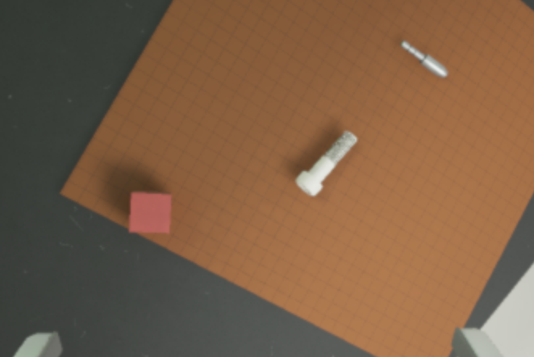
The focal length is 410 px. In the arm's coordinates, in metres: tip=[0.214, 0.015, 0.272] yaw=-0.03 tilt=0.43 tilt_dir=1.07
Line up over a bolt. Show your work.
Bolt: at (325, 163)
Going straight down, the gripper lands at: (192, 214)
Gap right in the picture ≈ 0.131 m
Gap up in the picture ≈ 0.048 m
Picture right, in the arm's axes = (cos(yaw), sin(yaw)) = (cos(-0.03), sin(-0.03)) = (1.000, -0.030)
Picture up, in the arm's axes = (-sin(yaw), cos(yaw)) = (0.030, 1.000)
Move = gap right × picture right + gap up × picture up = 0.131 × (1.000, -0.030) + 0.048 × (0.030, 1.000) = (0.132, 0.044) m
Goal = tip + move = (0.214, 0.015) + (0.132, 0.044) = (0.346, 0.059) m
Distance to move = √(0.132² + 0.044²) = 0.139 m
Already lined up (within 0.02 m)? 0.139 ≥ 0.02, so no
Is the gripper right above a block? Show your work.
Block: at (150, 212)
Going straight down, the gripper lands at: (192, 214)
Gap right in the picture ≈ -0.038 m
Gap up in the picture ≈ 0.007 m
Picture right, in the arm's axes = (cos(yaw), sin(yaw)) = (cos(-0.03), sin(-0.03)) = (1.000, -0.030)
Picture up, in the arm's axes = (-sin(yaw), cos(yaw)) = (0.030, 1.000)
Move = gap right × picture right + gap up × picture up = -0.038 × (1.000, -0.030) + 0.007 × (0.030, 1.000) = (-0.038, 0.008) m
Goal = tip + move = (0.214, 0.015) + (-0.038, 0.008) = (0.176, 0.023) m
Distance to move = √((-0.038)² + 0.008²) = 0.039 m
Lined up (within 0.02 m)? 0.039 ≥ 0.02, so no
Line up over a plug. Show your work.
Plug: at (425, 60)
Going straight down, the gripper lands at: (192, 214)
Gap right in the picture ≈ 0.247 m
Gap up in the picture ≈ 0.155 m
Picture right, in the arm's axes = (cos(yaw), sin(yaw)) = (cos(-0.03), sin(-0.03)) = (1.000, -0.030)
Picture up, in the arm's axes = (-sin(yaw), cos(yaw)) = (0.030, 1.000)
Move = gap right × picture right + gap up × picture up = 0.247 × (1.000, -0.030) + 0.155 × (0.030, 1.000) = (0.252, 0.148) m
Goal = tip + move = (0.214, 0.015) + (0.252, 0.148) = (0.466, 0.163) m
Distance to move = √(0.252² + 0.148²) = 0.292 m
Already lined up (within 0.02 m)? 0.292 ≥ 0.02, so no
